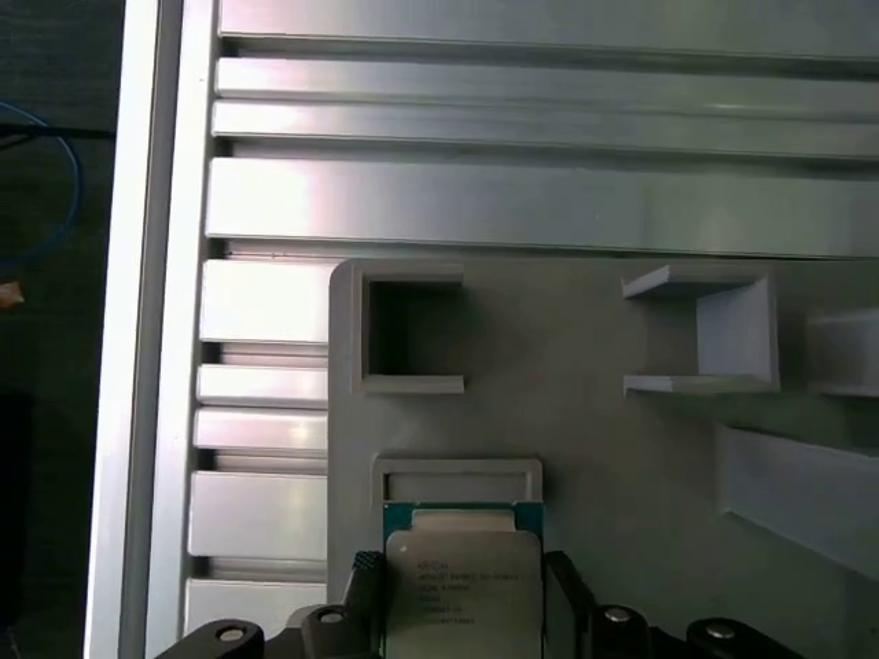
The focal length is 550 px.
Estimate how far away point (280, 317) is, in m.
0.205
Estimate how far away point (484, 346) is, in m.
0.198
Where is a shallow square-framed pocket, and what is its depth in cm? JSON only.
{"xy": [456, 481], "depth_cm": 18.4}
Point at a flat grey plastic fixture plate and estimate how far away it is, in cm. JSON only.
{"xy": [591, 455], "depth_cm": 19.6}
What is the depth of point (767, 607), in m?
0.194
